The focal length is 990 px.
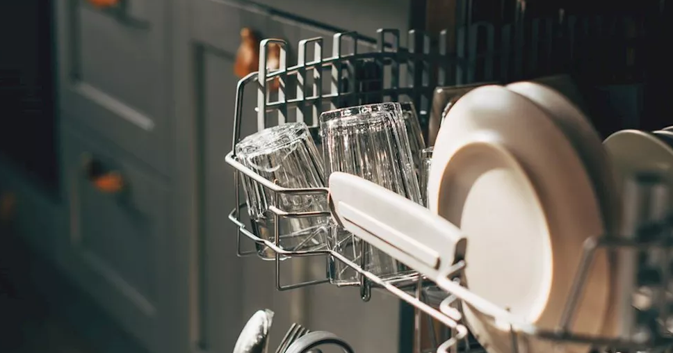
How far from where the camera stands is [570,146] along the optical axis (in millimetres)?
592

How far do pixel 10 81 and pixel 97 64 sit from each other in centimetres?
64

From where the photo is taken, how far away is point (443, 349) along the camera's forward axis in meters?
0.60

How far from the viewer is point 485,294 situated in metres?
0.67

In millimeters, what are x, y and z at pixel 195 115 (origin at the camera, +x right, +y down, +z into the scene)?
(-213, -92, 1497)

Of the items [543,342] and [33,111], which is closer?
[543,342]

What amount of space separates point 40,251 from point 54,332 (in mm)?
194

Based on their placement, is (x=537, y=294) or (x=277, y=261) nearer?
(x=537, y=294)

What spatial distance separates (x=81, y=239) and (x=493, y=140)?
150cm

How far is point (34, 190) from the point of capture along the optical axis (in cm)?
222

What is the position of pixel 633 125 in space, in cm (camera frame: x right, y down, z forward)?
(25, -4, 84)

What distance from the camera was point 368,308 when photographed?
45.1 inches

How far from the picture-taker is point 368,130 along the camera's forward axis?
77cm

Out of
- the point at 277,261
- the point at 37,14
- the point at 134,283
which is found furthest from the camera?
the point at 37,14

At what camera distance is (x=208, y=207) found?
1515 millimetres

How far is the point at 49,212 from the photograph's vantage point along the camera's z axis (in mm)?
2142

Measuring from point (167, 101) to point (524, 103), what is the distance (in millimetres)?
1032

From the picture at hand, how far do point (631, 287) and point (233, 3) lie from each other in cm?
95

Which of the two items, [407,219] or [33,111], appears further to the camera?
[33,111]

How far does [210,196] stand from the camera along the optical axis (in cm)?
151

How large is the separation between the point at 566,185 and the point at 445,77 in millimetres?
298

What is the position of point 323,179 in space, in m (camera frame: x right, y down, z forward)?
(-0.01, 0.00, 0.80)

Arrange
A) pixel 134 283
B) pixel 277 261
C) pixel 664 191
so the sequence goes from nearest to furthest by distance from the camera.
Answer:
pixel 664 191 → pixel 277 261 → pixel 134 283
